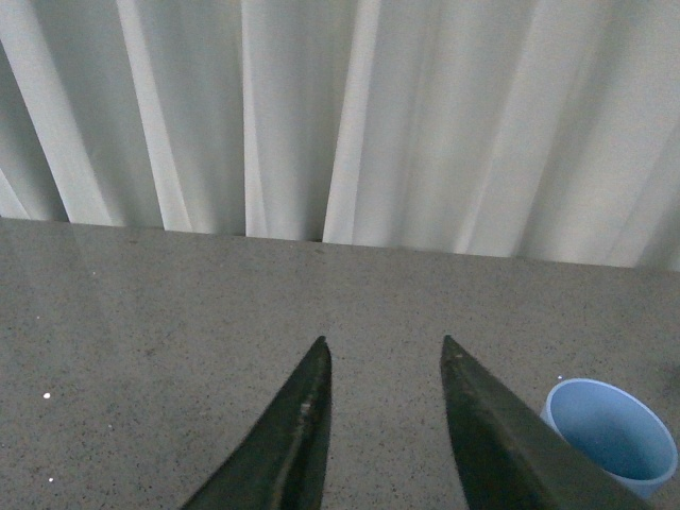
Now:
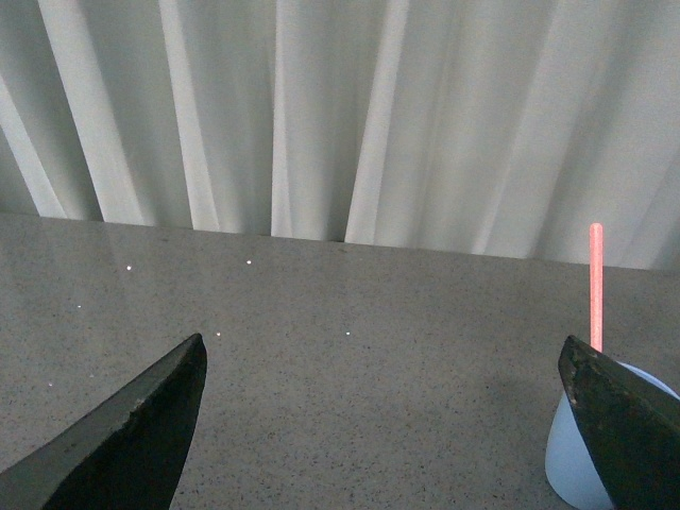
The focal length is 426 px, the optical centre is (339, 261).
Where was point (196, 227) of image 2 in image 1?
[167, 228]
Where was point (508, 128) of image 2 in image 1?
[490, 123]
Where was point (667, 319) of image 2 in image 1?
[651, 321]
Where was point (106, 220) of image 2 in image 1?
[72, 221]
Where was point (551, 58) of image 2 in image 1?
[535, 51]
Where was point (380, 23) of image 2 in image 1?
[353, 13]
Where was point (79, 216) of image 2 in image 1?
[42, 217]
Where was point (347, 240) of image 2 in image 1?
[325, 240]
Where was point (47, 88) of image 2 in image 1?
out of view
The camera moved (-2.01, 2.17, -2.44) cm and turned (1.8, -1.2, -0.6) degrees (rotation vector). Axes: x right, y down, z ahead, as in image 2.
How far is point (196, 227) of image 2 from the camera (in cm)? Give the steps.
Match in image 1: (167, 228)
Lens distortion: small
With the camera's turn undone = (167, 228) rotated by (-1.8, 1.2, 0.6) degrees = (178, 240)
Shift in x = 178 - 196 = -18 px
Pixels from centre = 178 - 339 = -161 px
Depth = (focal length · move right - pixels from centre · move ahead) / shift = (426 · (-2.01) - (-161) · (-2.44)) / (-18) = (-856.26 - 392.84) / (-18) = -1249.1 / (-18) = 69.4 cm
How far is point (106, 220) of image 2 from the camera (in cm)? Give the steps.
Match in image 1: (72, 221)
Lens distortion: small
With the camera's turn undone = (72, 221) rotated by (-1.8, 1.2, 0.6) degrees = (85, 232)
Shift in x = 85 - 106 = -21 px
Pixels from centre = 85 - 339 = -254 px
Depth = (focal length · move right - pixels from centre · move ahead) / shift = (426 · (-2.01) - (-254) · (-2.44)) / (-21) = (-856.26 - 619.76) / (-21) = -1476.02 / (-21) = 70.3 cm
